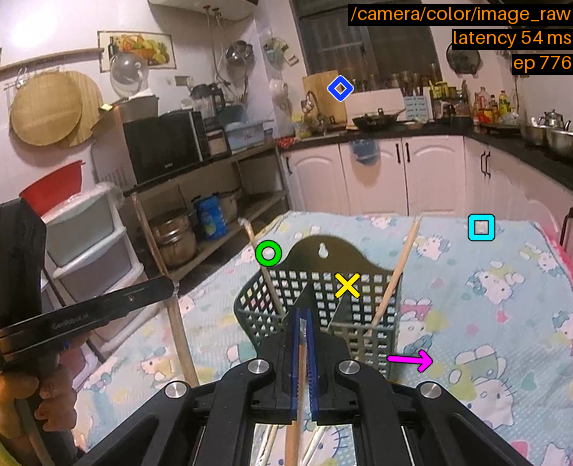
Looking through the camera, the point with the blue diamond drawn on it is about 1.926 m away.
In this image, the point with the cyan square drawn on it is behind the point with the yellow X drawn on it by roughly 0.222 m.
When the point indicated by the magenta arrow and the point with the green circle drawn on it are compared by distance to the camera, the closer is the point indicated by the magenta arrow.
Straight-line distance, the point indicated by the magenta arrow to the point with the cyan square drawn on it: 0.422 m.
